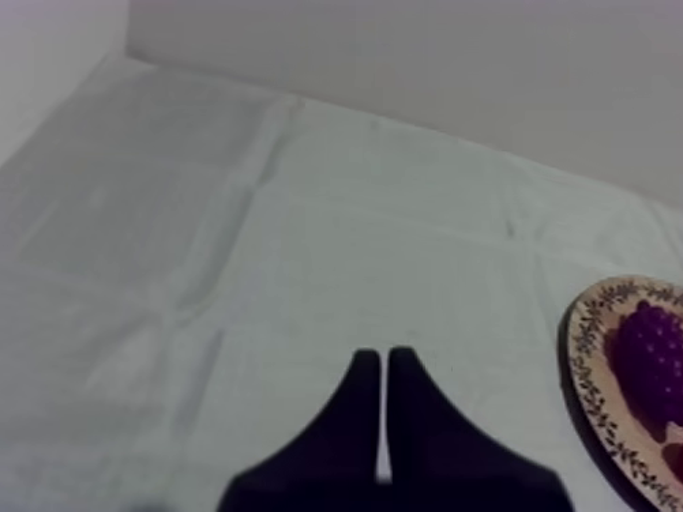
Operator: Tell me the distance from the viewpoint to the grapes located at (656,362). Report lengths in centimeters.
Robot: About 36.5 centimetres
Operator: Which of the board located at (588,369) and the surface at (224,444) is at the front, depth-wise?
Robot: The surface at (224,444)
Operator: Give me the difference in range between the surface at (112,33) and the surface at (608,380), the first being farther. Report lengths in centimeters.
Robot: About 20.9 centimetres
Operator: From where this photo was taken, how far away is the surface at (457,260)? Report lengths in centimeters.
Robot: About 47.4 centimetres
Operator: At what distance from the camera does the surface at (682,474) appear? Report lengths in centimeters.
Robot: About 32.2 centimetres
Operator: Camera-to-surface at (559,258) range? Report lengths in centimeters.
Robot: About 51.8 centimetres
